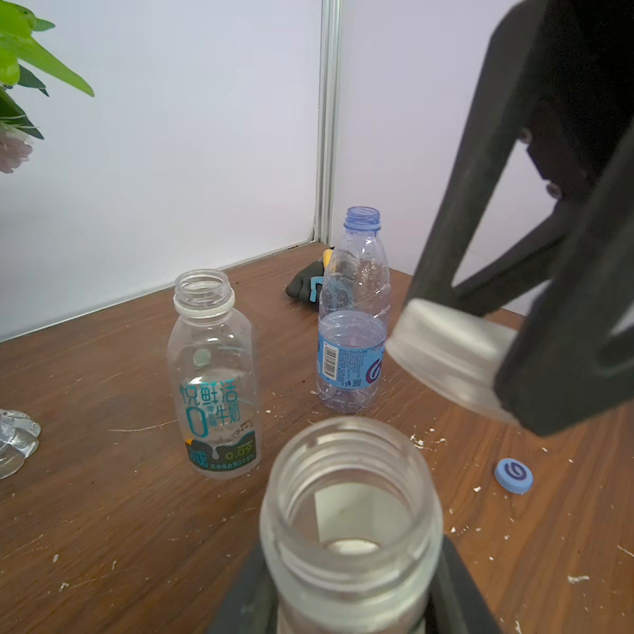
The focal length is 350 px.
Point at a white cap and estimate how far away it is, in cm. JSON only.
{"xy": [446, 352], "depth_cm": 7.6}
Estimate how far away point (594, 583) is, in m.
0.266
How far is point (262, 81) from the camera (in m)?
0.601
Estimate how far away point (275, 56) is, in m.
0.601
